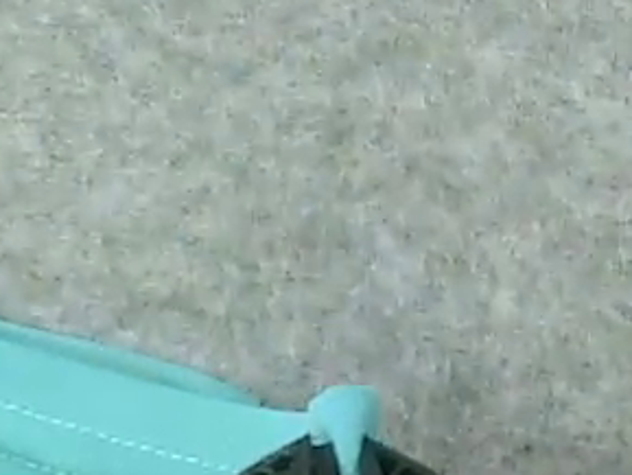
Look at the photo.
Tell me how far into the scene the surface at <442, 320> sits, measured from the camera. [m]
0.16 metres

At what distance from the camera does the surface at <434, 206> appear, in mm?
171 millimetres

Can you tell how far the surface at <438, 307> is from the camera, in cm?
16 centimetres

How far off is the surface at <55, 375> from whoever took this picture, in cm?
15 centimetres

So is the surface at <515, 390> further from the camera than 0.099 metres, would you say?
yes

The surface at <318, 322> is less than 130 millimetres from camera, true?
no

